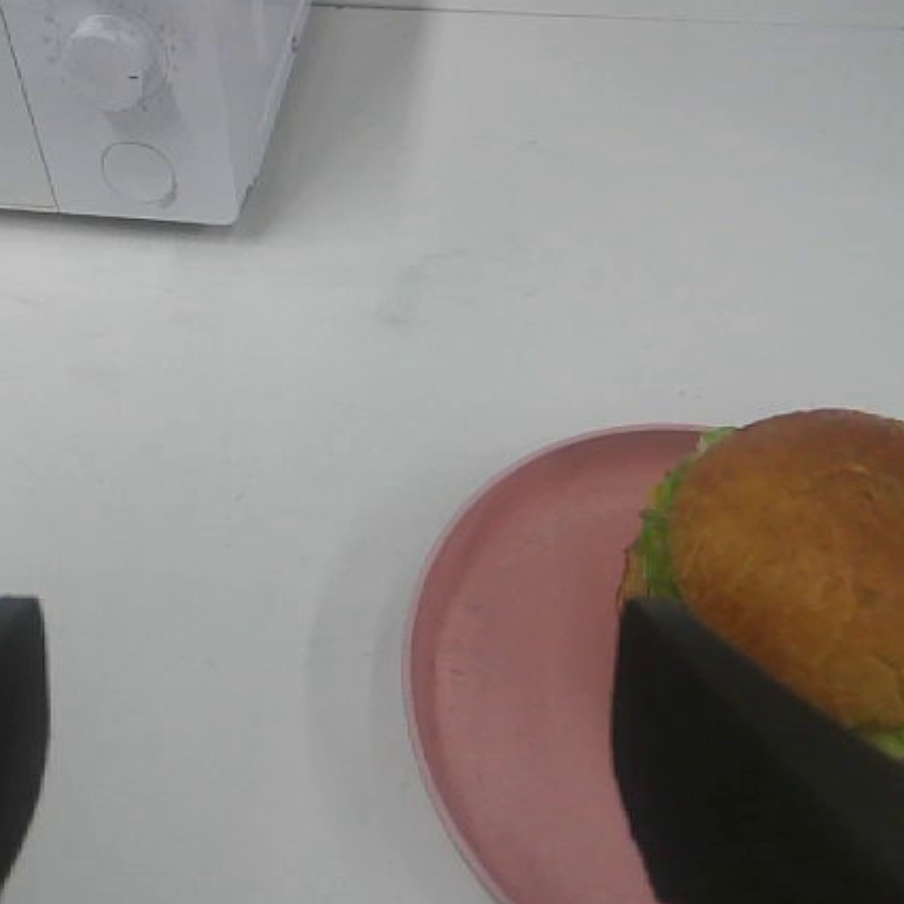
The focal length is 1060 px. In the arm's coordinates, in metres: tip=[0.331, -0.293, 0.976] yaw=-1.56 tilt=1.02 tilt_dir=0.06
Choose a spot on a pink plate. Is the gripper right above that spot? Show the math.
Pink plate: at (525, 669)
Where the gripper would land: below the picture
Gap right in the picture ~ 0.054 m
Gap up in the picture ~ 0.102 m
Picture right, in the arm's axes = (cos(yaw), sin(yaw)) = (cos(-1.56), sin(-1.56)) = (0.011, -1.000)
Picture up, in the arm's axes = (-sin(yaw), cos(yaw)) = (1.000, 0.011)
Move = gap right * picture right + gap up * picture up = 0.054 * (0.011, -1.000) + 0.102 * (1.000, 0.011) = (0.103, -0.053) m
Target = tip + move = (0.331, -0.293) + (0.103, -0.053) = (0.434, -0.346) m
Distance to move = sqrt(0.103**2 + (-0.053)**2) = 0.116 m
Lined up (within 0.02 m)? 0.116 >= 0.02, so no
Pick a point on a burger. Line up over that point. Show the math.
Burger: at (832, 565)
Where the gripper would land: below the picture
Gap right in the picture ~ 0.131 m
Gap up in the picture ~ 0.094 m
Picture right, in the arm's axes = (cos(yaw), sin(yaw)) = (cos(-1.56), sin(-1.56)) = (0.011, -1.000)
Picture up, in the arm's axes = (-sin(yaw), cos(yaw)) = (1.000, 0.011)
Move = gap right * picture right + gap up * picture up = 0.131 * (0.011, -1.000) + 0.094 * (1.000, 0.011) = (0.095, -0.130) m
Target = tip + move = (0.331, -0.293) + (0.095, -0.130) = (0.426, -0.423) m
Distance to move = sqrt(0.095**2 + (-0.130)**2) = 0.161 m
Lined up before the move (within 0.02 m)? 0.161 >= 0.02, so no
